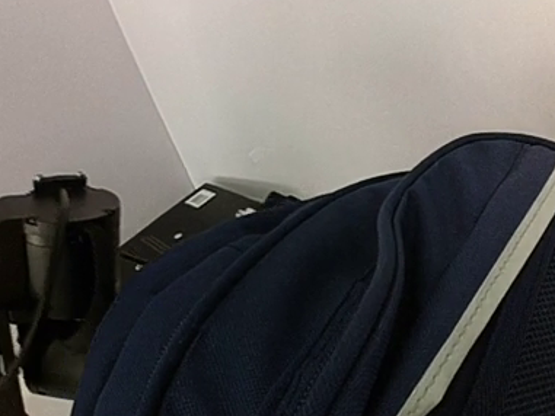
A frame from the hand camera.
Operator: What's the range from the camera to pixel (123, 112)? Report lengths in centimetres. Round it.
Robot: 66
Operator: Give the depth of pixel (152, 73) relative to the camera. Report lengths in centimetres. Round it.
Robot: 66
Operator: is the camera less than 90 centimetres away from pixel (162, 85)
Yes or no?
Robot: yes
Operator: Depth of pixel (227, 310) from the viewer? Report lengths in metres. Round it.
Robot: 0.12
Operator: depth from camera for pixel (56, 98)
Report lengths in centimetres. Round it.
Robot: 59
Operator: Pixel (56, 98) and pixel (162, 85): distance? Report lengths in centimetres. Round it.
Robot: 14
